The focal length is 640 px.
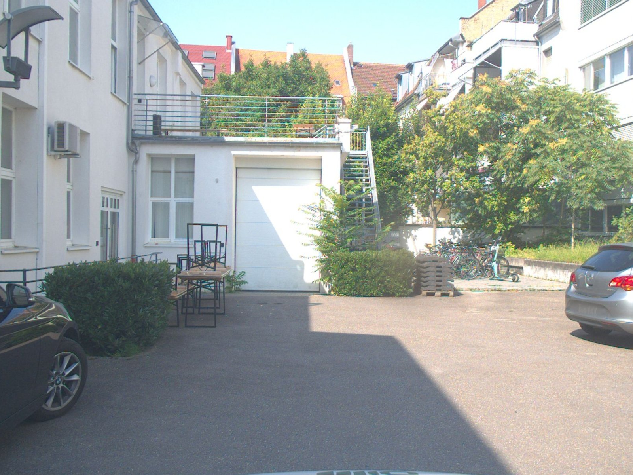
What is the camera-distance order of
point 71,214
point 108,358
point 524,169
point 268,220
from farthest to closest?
point 524,169 > point 268,220 > point 71,214 > point 108,358

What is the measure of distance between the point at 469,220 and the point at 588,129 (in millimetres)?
5984

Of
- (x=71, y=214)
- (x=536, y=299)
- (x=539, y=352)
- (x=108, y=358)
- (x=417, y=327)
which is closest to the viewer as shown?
(x=108, y=358)

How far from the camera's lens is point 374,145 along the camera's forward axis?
94.7 ft

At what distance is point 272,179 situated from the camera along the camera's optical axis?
18347 millimetres

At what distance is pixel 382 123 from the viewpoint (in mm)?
28733

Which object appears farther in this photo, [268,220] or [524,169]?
[524,169]

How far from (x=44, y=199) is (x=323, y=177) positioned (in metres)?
8.06

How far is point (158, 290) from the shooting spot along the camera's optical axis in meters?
7.87

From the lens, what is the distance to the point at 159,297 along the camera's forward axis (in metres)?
7.95

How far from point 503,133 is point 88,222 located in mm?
19273

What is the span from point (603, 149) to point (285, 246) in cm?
1172

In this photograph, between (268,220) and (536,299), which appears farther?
(268,220)

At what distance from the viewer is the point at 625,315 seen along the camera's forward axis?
8.53 meters

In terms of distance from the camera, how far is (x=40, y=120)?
11606 millimetres

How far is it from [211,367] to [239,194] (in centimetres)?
1161

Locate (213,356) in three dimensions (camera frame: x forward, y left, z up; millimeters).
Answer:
(7616, 1220, -1337)

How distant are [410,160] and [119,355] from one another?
18849 mm

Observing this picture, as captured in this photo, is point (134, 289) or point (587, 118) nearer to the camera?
point (134, 289)

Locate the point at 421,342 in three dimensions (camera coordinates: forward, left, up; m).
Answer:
(8.95, -1.48, -1.41)

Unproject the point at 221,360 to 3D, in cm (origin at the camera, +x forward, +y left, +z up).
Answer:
(745, 110, -136)

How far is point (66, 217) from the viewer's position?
509 inches

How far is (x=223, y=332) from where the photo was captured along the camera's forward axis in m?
9.56
